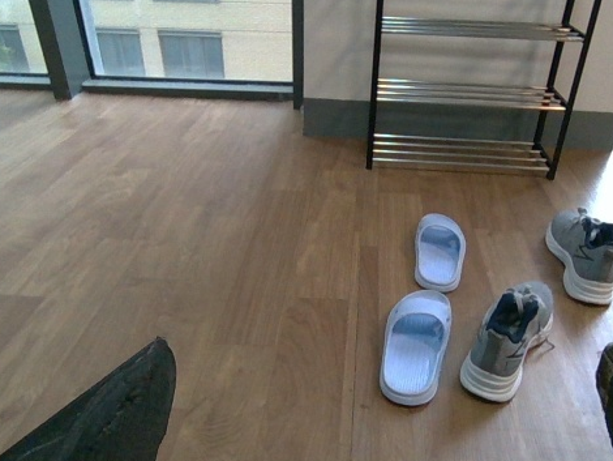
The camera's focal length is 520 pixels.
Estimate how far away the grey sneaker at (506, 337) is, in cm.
75.5
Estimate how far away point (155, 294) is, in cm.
93.8
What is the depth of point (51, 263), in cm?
102.4
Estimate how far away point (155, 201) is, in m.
1.24
